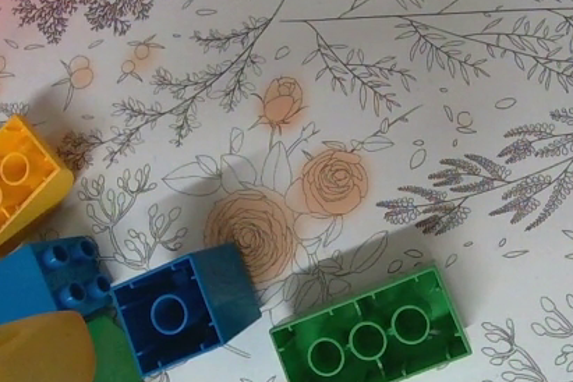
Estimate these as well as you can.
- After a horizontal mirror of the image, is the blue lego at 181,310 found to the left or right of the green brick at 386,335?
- Right
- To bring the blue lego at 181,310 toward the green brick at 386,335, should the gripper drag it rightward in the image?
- Yes
